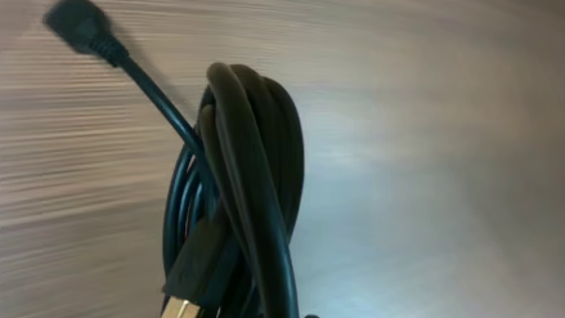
In the real world, how wide is the plug at (76, 19)? (in centimetres) Just the number.

2.3

